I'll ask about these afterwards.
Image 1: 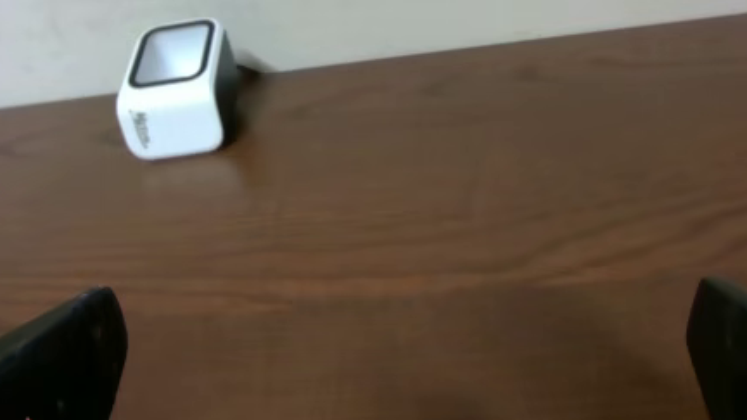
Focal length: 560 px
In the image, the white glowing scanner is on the left.
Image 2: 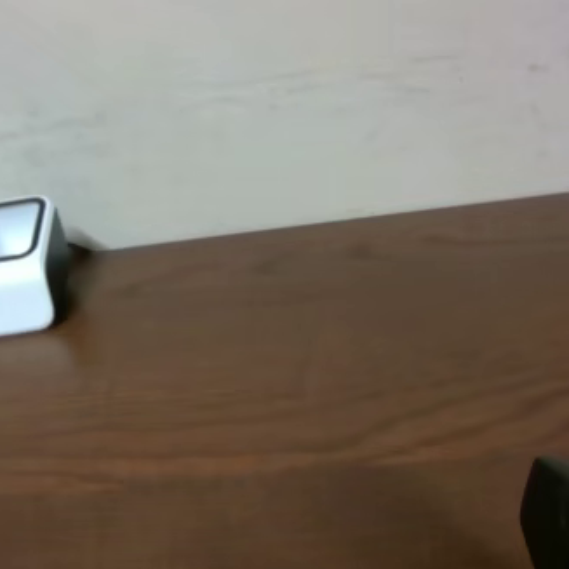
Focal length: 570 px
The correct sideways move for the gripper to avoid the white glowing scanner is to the right.
